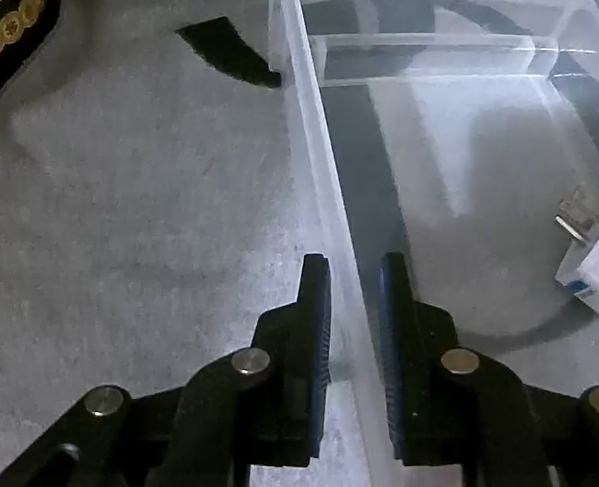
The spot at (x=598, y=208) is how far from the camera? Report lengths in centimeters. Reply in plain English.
The image puts the spot at (x=598, y=208) at a depth of 17.7 cm.
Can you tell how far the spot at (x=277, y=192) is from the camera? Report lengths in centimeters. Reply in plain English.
The image puts the spot at (x=277, y=192) at a depth of 19.4 cm.
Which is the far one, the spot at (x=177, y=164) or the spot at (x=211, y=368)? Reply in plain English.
Between the spot at (x=177, y=164) and the spot at (x=211, y=368), the more distant from the lens is the spot at (x=177, y=164).
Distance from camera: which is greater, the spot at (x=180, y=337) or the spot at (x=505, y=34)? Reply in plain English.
Of the two, the spot at (x=180, y=337) and the spot at (x=505, y=34), the farther is the spot at (x=505, y=34).
